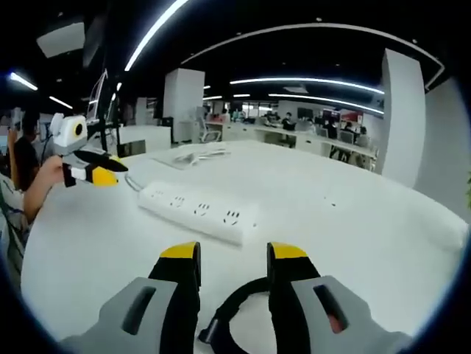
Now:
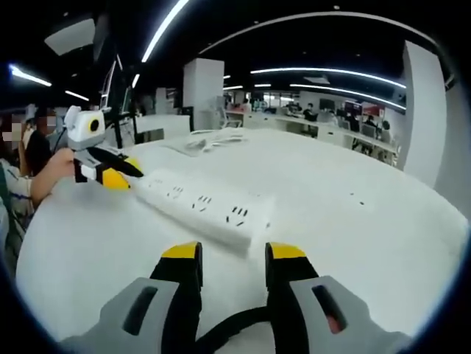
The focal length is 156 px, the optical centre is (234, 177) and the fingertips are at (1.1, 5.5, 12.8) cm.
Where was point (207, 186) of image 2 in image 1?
[200, 194]
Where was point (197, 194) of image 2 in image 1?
[196, 202]
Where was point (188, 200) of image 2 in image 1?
[189, 208]
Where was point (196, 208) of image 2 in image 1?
[198, 213]
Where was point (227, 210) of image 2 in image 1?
[222, 214]
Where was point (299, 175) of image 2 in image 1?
[278, 185]
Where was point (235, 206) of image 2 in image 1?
[228, 210]
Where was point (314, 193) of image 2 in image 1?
[293, 200]
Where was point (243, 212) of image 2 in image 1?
[236, 215]
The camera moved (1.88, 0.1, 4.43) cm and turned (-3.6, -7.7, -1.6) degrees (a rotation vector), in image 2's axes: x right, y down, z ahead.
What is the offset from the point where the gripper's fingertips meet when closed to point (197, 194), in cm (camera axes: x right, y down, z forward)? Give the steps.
Match in image 1: (196, 202)
Lens distortion: small
Corrected for the turn = (196, 202) rotated by (3.6, 7.7, 1.6) degrees = (217, 191)
Shift in x = 217 - 197 = 20 px
Pixels from centre = 217 - 234 = -17 px
Depth = (focal length * move right - pixels from centre * move ahead) / shift = (156 * 1.88 - (-17) * 4.43) / 20 = (293.28 - (-75.31)) / 20 = 368.59 / 20 = 18.4 cm
Right of the camera = (x - centre x) * depth / focal length = (197 - 234) * 18.4 / 156 = -4.4 cm
Down from the camera = (y - centre y) * depth / focal length = (194 - 177) * 18.4 / 156 = 2.0 cm
Offset = (right, down, depth) - fingertips = (-4.4, 2.0, 18.4) - (1.1, 5.5, 12.8) = (-5.5, -3.5, 5.6) cm
Would closing now pinch that exact spot? no
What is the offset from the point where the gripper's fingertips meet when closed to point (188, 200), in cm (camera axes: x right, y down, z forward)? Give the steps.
Match in image 1: (189, 208)
Lens distortion: small
Corrected for the turn = (189, 208) rotated by (3.6, 7.7, 1.6) degrees = (211, 196)
Shift in x = 211 - 188 = 23 px
Pixels from centre = 211 - 234 = -23 px
Depth = (focal length * move right - pixels from centre * move ahead) / shift = (156 * 1.88 - (-23) * 4.43) / 23 = (293.28 - (-101.89)) / 23 = 395.17 / 23 = 17.2 cm
Right of the camera ~ -5.2 cm
Down from the camera ~ 2.7 cm
Offset = (right, down, depth) - fingertips = (-5.2, 2.7, 17.2) - (1.1, 5.5, 12.8) = (-6.3, -2.8, 4.4) cm
Would closing now pinch that exact spot? no
